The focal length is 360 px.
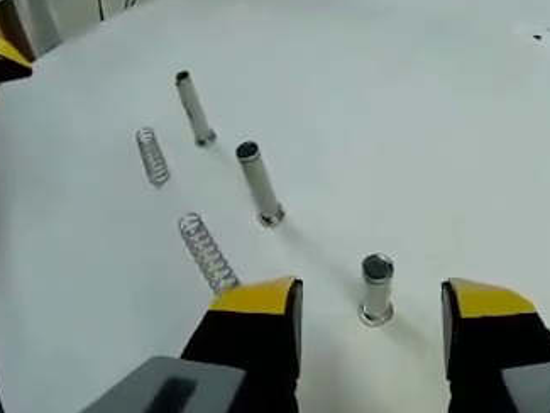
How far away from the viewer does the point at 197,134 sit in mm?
261

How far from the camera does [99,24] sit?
0.502m

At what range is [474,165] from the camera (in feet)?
0.706

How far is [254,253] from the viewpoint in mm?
208

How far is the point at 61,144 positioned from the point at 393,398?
34.4cm

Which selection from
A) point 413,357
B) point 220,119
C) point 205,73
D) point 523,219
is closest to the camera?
point 413,357

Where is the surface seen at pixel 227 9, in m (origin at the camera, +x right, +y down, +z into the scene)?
(-0.076, -0.261, 0.436)

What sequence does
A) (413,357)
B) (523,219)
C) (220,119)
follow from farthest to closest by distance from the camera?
(220,119) > (523,219) > (413,357)

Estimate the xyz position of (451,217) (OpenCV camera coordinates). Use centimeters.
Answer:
(10.3, 0.9, 19.6)

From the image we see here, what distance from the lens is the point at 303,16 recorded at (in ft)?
1.287

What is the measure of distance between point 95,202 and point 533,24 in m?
0.508

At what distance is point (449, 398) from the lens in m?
0.136

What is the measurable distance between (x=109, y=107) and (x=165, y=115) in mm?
80

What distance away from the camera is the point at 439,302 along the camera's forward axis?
166mm

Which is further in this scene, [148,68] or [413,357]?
[148,68]

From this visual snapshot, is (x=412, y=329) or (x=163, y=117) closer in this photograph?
(x=412, y=329)

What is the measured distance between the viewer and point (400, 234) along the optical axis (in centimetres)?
19.6

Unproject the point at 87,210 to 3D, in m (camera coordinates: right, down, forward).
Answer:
(-0.146, 0.009, 0.252)

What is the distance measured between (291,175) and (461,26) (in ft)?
0.940

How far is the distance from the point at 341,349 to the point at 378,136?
15.4 cm

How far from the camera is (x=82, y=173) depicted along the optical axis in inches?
10.99

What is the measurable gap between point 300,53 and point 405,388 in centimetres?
31.2

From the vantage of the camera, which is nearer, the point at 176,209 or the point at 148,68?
the point at 176,209
